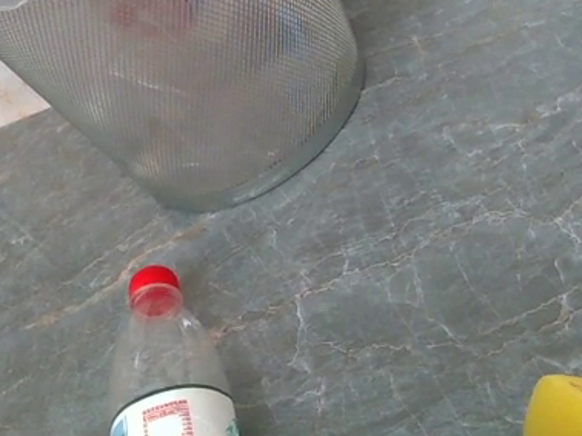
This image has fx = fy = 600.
Could you estimate how far the surface at 123,0 is from the camera (inches)? 12.0 in
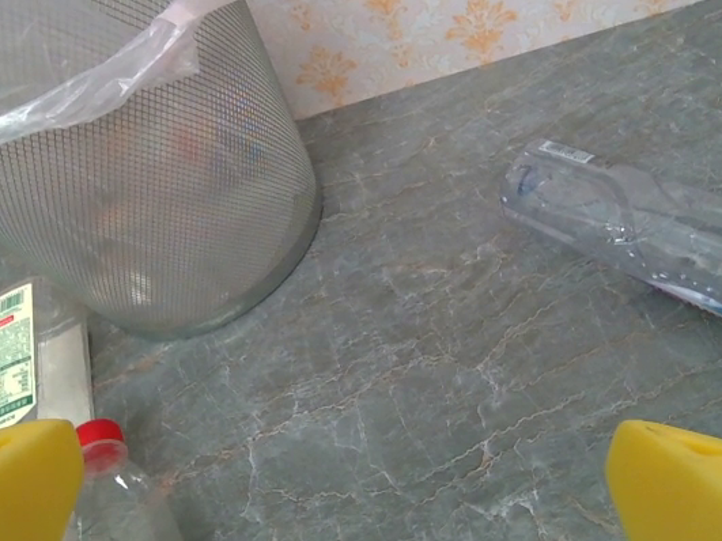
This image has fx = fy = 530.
Could you estimate how far the surface at 82,109 is from the camera (inches)? 8.8 in
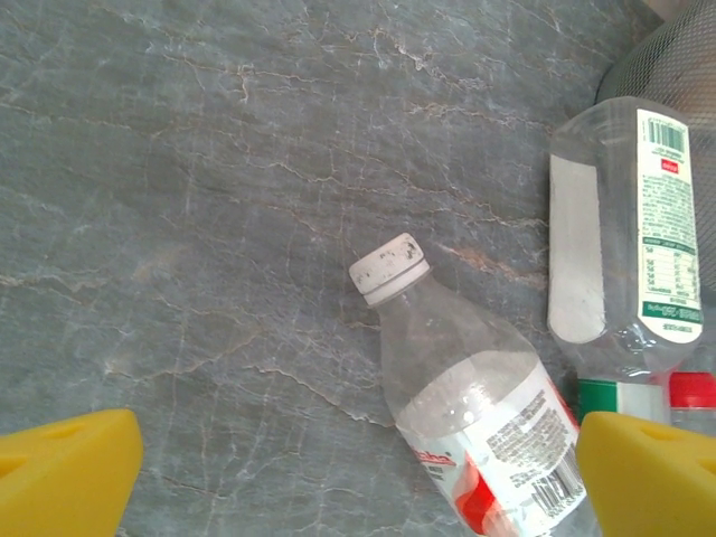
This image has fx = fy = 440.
Could you estimate how far the surface at 322,307 is from the camera (inches)? 8.3 in
